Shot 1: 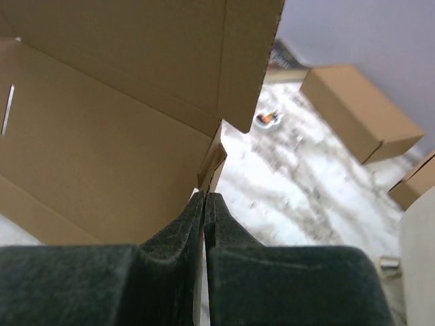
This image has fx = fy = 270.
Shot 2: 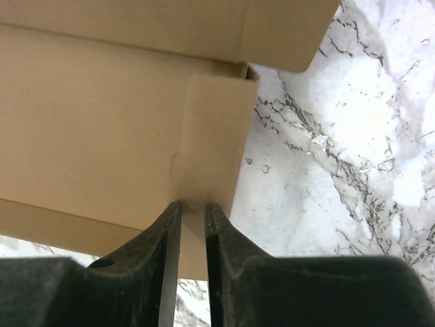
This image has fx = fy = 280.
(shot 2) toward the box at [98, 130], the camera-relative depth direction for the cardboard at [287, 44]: farther
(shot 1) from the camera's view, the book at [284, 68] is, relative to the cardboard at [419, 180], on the left.
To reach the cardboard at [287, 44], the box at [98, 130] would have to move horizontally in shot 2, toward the right.
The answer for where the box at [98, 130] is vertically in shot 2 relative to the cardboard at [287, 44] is down.
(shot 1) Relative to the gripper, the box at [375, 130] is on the right.
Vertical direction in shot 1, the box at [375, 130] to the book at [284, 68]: up.
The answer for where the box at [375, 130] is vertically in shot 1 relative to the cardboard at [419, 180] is up.
